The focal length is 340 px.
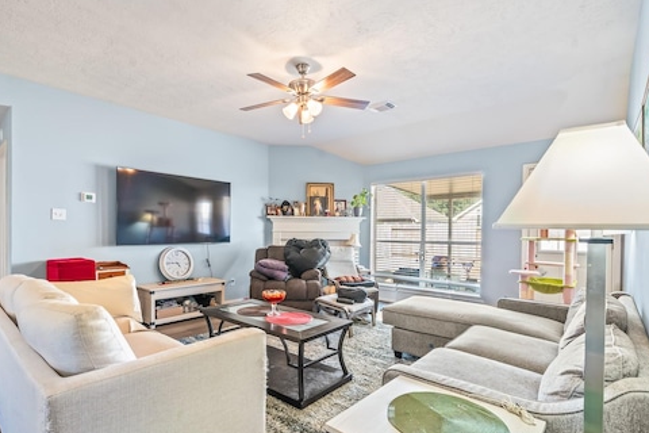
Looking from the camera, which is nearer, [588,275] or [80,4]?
[588,275]

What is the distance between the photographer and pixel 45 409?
35.9 inches

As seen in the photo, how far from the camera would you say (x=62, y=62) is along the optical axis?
2.78 m

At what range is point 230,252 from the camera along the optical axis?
4.96 meters

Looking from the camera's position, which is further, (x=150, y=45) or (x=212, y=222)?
(x=212, y=222)

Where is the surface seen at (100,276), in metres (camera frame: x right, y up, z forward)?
(-2.36, -0.64, 3.31)

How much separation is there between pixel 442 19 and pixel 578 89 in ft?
6.74

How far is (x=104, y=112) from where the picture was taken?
12.0ft

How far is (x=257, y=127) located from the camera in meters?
4.71

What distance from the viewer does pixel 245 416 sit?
1.51 metres

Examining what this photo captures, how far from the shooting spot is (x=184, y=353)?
128 centimetres

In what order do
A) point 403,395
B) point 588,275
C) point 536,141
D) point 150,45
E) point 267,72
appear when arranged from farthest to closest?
point 536,141 > point 267,72 > point 150,45 > point 403,395 > point 588,275

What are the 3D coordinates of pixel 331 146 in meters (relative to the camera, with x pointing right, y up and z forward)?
(0.08, 1.10, 5.52)

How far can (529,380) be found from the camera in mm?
1713

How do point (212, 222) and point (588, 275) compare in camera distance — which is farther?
point (212, 222)

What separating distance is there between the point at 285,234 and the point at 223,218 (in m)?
1.08

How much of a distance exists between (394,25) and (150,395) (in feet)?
8.37

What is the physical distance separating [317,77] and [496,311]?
2555 millimetres

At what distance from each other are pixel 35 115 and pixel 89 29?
149cm

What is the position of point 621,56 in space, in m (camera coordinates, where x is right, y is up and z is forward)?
(2.37, 1.28, 3.01)

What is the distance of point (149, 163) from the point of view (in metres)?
4.05

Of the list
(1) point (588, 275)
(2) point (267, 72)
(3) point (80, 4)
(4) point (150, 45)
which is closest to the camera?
(1) point (588, 275)

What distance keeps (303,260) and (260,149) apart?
7.11 feet
